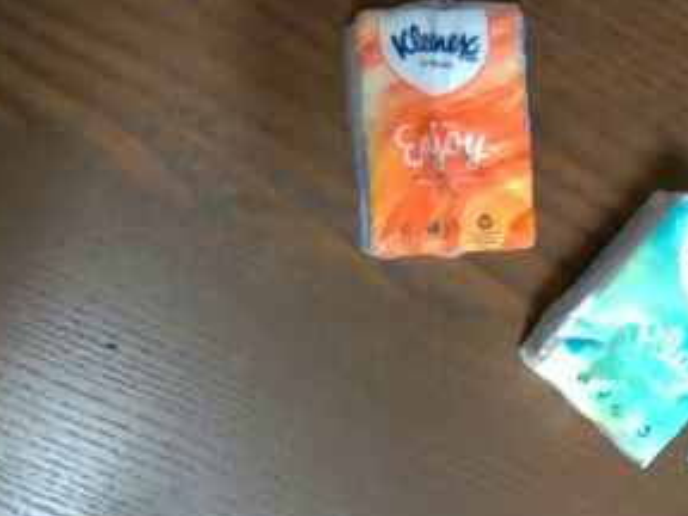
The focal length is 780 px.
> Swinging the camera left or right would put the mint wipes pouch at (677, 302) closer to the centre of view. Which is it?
right
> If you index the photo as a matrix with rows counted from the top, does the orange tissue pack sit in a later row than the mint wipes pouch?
no
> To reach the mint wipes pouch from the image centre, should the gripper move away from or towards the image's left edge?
away from
